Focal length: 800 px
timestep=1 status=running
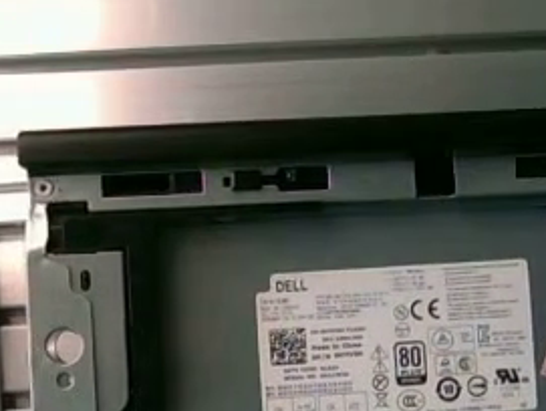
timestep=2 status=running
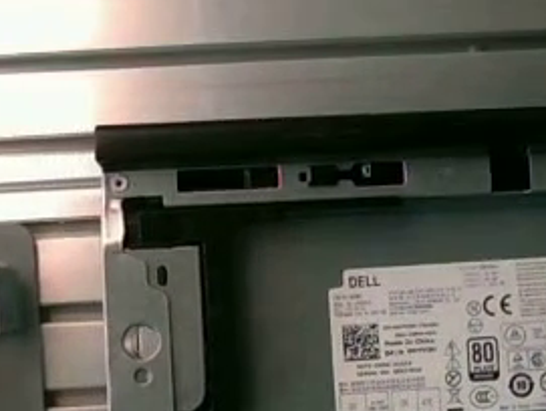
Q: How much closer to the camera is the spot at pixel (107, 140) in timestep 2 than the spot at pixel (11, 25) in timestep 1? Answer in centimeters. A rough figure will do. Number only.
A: 17
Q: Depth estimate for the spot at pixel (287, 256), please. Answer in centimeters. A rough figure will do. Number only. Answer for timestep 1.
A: 22
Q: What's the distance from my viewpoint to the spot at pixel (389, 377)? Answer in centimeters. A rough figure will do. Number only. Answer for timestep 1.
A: 22
